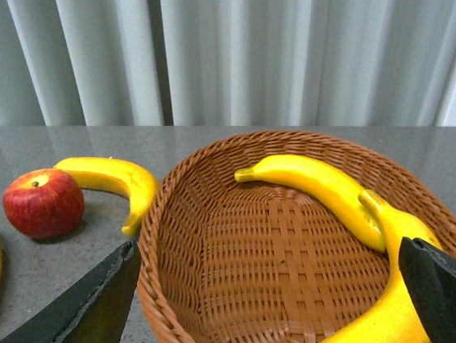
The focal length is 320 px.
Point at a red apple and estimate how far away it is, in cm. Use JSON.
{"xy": [43, 202], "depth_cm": 31.3}
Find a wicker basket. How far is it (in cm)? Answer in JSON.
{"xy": [254, 273], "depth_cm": 28.7}
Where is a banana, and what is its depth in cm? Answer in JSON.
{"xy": [119, 177], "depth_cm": 39.1}
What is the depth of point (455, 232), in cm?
25.2
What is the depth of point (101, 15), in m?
0.58
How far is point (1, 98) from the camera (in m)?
0.63
